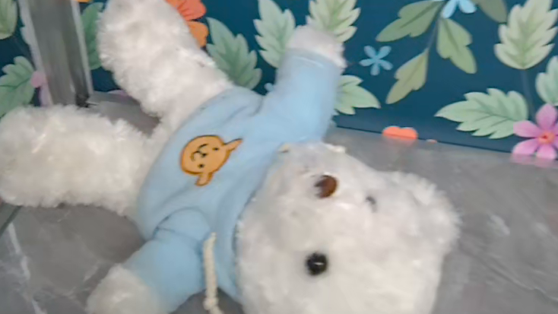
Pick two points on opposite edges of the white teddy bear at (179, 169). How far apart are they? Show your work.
Real span ≈ 29.1 cm
Edge pixels: (29, 107), (438, 277)
Span in the image = √((438 − 29)² + (277 − 107)²) = 443 px
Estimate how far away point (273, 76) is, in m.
0.50
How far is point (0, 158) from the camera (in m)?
0.35
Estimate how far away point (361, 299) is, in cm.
26.5
